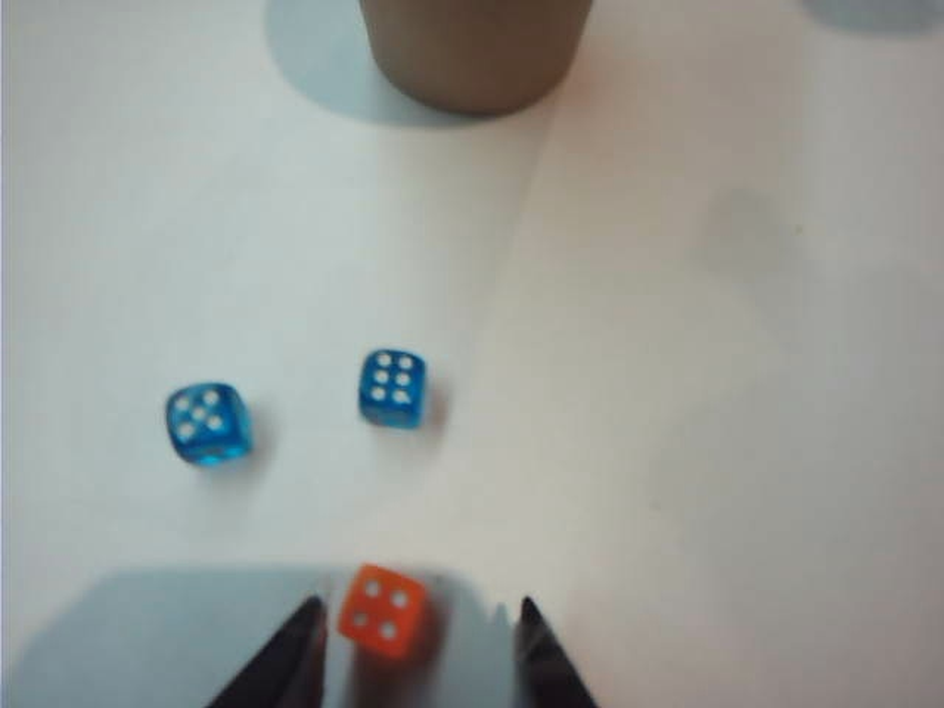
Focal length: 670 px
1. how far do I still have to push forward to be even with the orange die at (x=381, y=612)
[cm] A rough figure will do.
roughly 1 centimeter
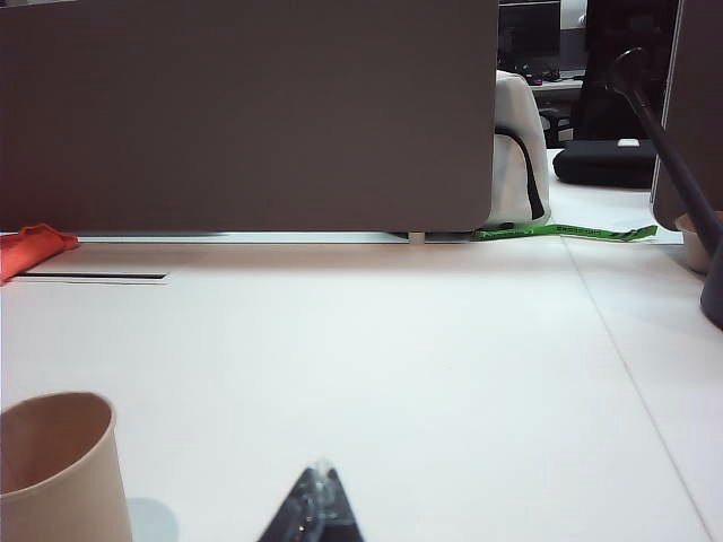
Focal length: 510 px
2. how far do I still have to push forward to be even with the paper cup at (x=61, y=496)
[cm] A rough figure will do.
roughly 8 centimeters
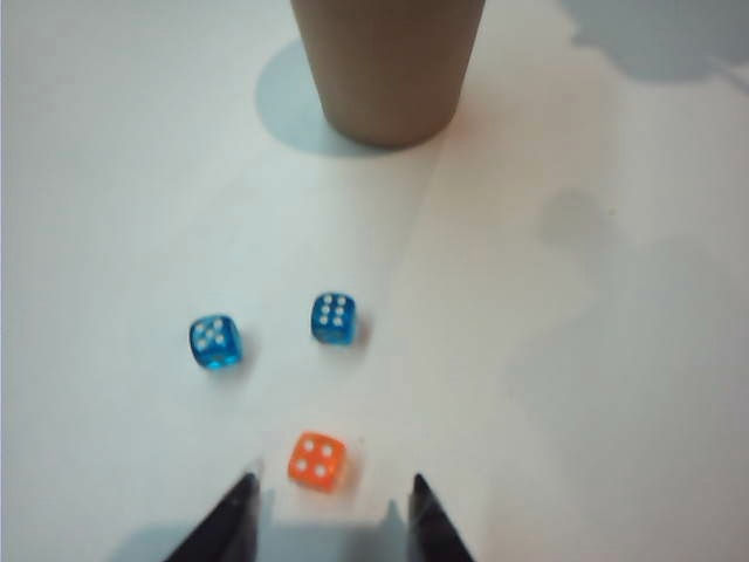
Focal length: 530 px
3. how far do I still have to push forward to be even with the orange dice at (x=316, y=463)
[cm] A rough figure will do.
roughly 3 centimeters
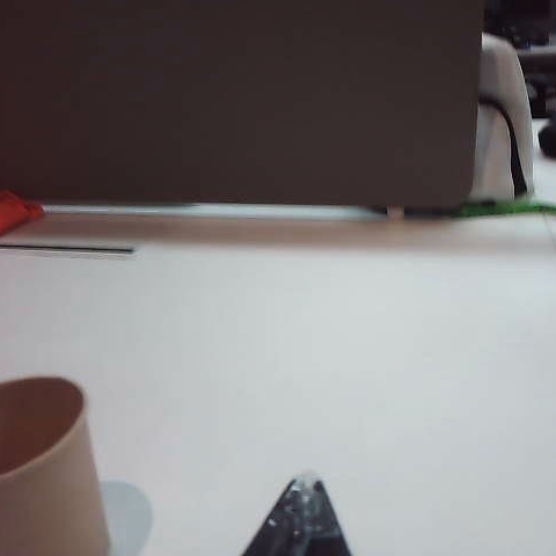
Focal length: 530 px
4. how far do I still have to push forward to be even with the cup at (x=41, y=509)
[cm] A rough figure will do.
roughly 9 centimeters
